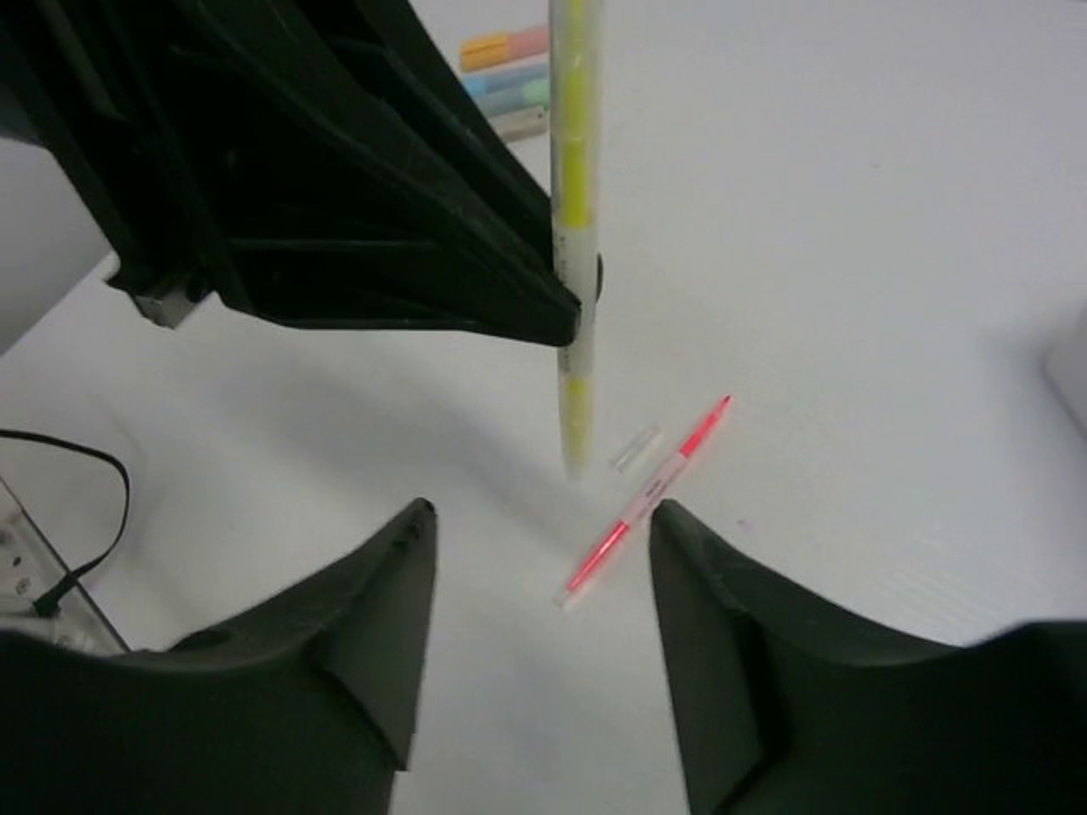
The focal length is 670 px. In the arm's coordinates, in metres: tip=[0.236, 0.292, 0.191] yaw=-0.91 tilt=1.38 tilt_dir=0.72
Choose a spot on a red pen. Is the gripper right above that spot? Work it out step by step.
Red pen: at (666, 471)
Spot straight below the gripper: (657, 667)
Gap right in the picture ≈ 0.013 m
Gap up in the picture ≈ 0.099 m
Picture right, in the arm's axes = (cos(yaw), sin(yaw)) = (cos(-0.91), sin(-0.91)) = (0.614, -0.790)
Picture up, in the arm's axes = (-sin(yaw), cos(yaw)) = (0.790, 0.614)
Move = gap right × picture right + gap up × picture up = 0.013 × (0.614, -0.790) + 0.099 × (0.790, 0.614) = (0.086, 0.051) m
Target = tip + move = (0.236, 0.292) + (0.086, 0.051) = (0.322, 0.343) m
Length of the move = √(0.086² + 0.051²) = 0.100 m
Lined up (within 0.02 m)? 0.100 ≥ 0.02, so no
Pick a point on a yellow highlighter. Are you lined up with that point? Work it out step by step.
Yellow highlighter: at (580, 204)
Spot straight below the gripper: (657, 667)
Gap right in the picture ≈ 0.019 m (as if seen from straight overhead; perspective puts the point's pixel left of the landing spot)
Gap up in the picture ≈ 0.049 m
Picture right, in the arm's axes = (cos(yaw), sin(yaw)) = (cos(-0.91), sin(-0.91)) = (0.614, -0.790)
Picture up, in the arm's axes = (-sin(yaw), cos(yaw)) = (0.790, 0.614)
Move = gap right × picture right + gap up × picture up = 0.019 × (0.614, -0.790) + 0.049 × (0.790, 0.614) = (0.050, 0.015) m
Target = tip + move = (0.236, 0.292) + (0.050, 0.015) = (0.286, 0.307) m
Length of the move = √(0.050² + 0.015²) = 0.052 m
Lined up (within 0.02 m)? 0.052 ≥ 0.02, so no
